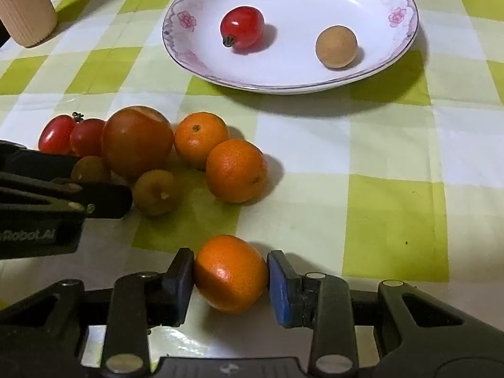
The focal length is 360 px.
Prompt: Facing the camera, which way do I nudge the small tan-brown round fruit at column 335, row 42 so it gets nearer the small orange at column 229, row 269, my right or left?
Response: right

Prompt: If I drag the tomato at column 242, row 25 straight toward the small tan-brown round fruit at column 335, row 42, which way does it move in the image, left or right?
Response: right

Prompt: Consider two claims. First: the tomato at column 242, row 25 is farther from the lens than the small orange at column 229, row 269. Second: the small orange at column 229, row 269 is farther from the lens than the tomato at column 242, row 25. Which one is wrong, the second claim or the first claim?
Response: the second claim

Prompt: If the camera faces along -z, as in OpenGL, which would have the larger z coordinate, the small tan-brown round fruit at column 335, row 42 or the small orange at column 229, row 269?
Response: the small orange

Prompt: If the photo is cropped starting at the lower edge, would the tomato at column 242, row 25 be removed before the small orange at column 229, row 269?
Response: no

